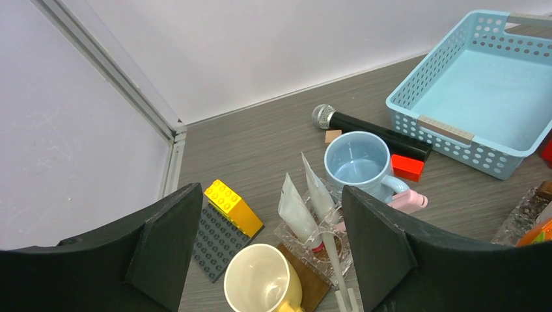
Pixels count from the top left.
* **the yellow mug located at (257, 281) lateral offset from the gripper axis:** left by 0.022 metres
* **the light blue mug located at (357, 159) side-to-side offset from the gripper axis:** right by 0.139 metres
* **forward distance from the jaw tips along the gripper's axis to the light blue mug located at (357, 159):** 0.215 metres
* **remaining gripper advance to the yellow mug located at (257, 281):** 0.035 metres
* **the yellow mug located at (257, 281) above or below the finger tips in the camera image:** below
